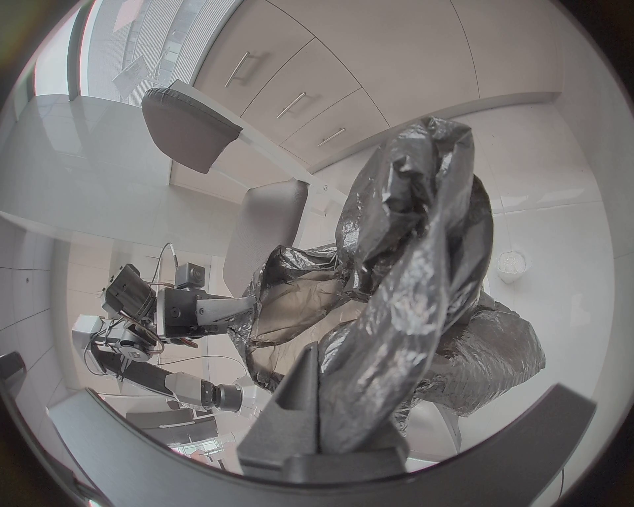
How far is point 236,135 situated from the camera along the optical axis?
0.244 metres

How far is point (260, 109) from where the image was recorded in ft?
1.688

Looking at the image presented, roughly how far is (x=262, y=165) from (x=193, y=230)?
710mm

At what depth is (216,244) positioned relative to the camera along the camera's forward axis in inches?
47.66

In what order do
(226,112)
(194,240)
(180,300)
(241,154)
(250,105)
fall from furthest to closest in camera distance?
(194,240) > (241,154) > (250,105) > (226,112) > (180,300)

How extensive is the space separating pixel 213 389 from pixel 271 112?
960 millimetres

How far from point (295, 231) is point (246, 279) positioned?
0.692 feet

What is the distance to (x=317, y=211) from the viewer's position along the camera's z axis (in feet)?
2.922

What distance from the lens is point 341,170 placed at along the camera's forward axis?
2.884 ft

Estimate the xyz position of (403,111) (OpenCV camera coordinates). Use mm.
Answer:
(324, -532, 481)

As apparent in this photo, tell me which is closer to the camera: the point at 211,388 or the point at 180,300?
the point at 180,300

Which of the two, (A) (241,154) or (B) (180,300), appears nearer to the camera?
(B) (180,300)

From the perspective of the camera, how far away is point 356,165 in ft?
2.656

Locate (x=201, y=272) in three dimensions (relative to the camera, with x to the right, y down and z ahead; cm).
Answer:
(-15.3, 2.4, 20.0)

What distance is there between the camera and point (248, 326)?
0.503 ft

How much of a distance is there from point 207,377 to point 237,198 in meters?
2.859

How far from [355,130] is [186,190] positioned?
119.6 centimetres

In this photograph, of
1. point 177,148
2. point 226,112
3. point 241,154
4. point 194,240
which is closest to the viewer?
point 226,112

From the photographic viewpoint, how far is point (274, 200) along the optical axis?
43.2 centimetres

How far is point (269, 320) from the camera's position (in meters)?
0.152

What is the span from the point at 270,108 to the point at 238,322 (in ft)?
2.352

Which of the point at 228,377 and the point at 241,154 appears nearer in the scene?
the point at 241,154

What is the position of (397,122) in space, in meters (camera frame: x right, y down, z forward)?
(0.319, -0.524, 0.537)
